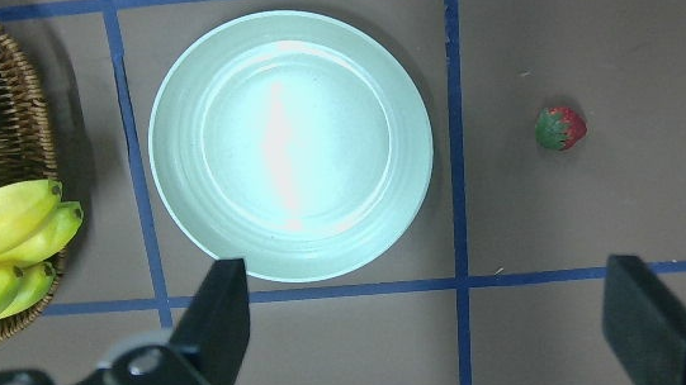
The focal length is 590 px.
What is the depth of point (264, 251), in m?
0.444
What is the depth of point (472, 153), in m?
0.442
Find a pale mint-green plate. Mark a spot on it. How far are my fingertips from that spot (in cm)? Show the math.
Where the fingertips would meet: at (425, 269), depth ≈ 15.9 cm
Pale mint-green plate: at (289, 147), depth ≈ 43.2 cm
Ahead = object depth − fingertip depth = 43.2 − 15.9 = 27.3 cm
Right of the fingertips ≈ -7.9 cm
Down from the fingertips ≈ -2.3 cm
Total distance = √(ahead² + right² + down²) = √(27.3² + (-7.9)² + (-2.3)²) = 28.5 cm
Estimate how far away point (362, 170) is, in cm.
43.6
